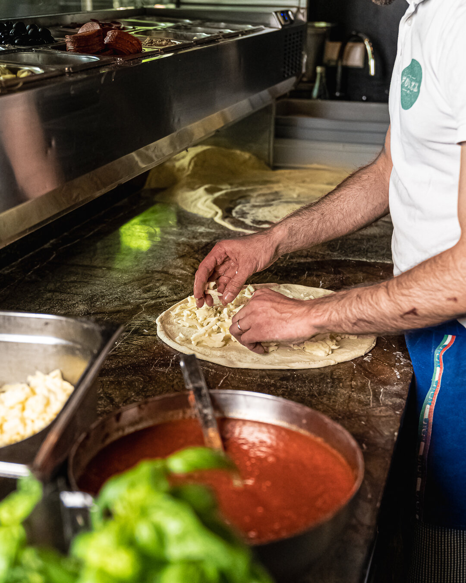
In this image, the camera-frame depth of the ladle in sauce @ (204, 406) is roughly 3.2 ft.
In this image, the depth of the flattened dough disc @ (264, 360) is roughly 4.1 ft.
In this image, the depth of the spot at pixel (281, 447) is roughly 3.1 ft.
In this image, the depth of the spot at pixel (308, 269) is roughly 5.2 ft.
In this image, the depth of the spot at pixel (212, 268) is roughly 4.4 ft.
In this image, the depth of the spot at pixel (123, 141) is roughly 4.4 ft.
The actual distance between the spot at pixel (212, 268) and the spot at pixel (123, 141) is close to 0.8 ft.
